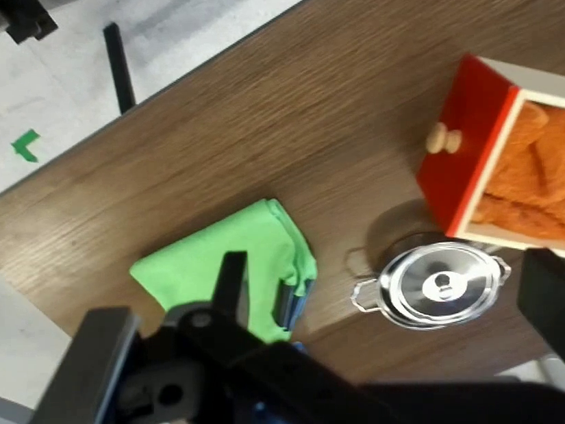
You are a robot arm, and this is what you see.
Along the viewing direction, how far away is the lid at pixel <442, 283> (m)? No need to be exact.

Somewhere near 0.46 meters.

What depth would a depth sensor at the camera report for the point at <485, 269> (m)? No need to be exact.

Its depth is about 0.45 meters.

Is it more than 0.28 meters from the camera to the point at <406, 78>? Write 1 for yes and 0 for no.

1

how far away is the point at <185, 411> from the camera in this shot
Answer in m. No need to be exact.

0.10 meters.

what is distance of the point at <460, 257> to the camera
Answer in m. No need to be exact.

It's roughly 0.45 meters from the lens.

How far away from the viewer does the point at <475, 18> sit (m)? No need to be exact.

It's roughly 0.37 meters from the lens.

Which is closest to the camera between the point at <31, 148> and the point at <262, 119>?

The nearer one is the point at <262, 119>.

